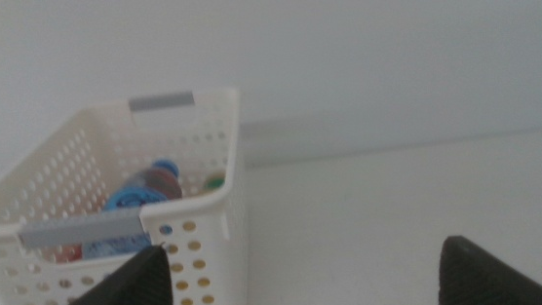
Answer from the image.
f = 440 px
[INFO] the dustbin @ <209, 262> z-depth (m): 0.294
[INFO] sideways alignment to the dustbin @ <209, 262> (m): 0.058 to the left
